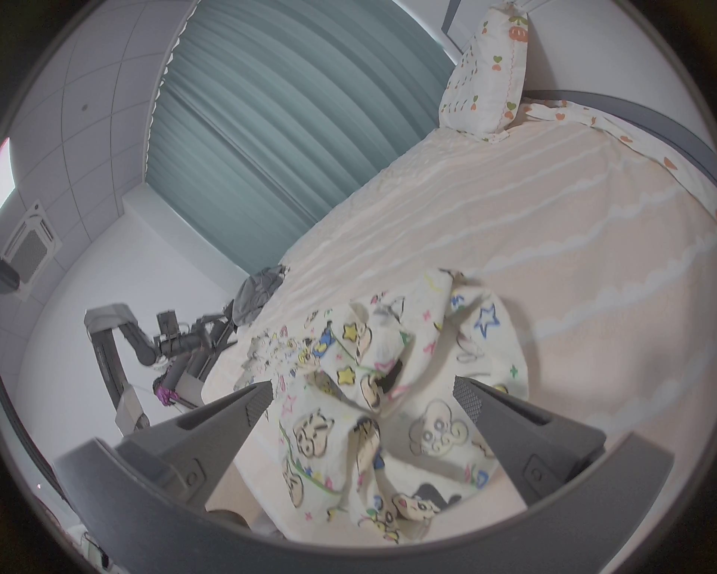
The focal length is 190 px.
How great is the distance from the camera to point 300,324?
1.312 feet

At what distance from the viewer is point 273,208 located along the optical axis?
5.877 feet

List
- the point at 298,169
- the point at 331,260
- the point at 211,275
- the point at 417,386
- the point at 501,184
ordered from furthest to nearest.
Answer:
the point at 211,275 → the point at 298,169 → the point at 331,260 → the point at 501,184 → the point at 417,386

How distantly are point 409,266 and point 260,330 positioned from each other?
0.622 meters

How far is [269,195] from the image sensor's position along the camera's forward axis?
5.540 ft

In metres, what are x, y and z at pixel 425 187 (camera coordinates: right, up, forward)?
(0.161, 0.239, 0.417)

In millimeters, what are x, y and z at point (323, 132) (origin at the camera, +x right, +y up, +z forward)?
(-261, 1175, 1216)

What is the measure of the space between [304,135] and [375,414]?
5.776 feet

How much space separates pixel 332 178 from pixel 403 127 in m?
0.684

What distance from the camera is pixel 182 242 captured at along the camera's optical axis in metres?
2.096

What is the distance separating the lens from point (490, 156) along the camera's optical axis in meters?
0.302

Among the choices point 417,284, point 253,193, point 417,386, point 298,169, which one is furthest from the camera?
point 253,193

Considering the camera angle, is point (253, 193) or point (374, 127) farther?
point (253, 193)

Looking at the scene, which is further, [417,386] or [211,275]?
[211,275]

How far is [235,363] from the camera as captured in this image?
2.155ft

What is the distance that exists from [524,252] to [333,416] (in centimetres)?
22.6

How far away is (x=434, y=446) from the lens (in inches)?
4.33

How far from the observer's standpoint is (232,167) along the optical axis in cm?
149.9

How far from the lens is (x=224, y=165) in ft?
4.887

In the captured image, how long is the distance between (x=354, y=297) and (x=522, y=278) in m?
0.241

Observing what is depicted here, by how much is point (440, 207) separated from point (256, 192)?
1.974 m

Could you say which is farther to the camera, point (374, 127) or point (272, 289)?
point (374, 127)

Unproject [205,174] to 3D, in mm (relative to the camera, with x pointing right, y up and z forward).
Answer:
(-1670, 1235, 1573)
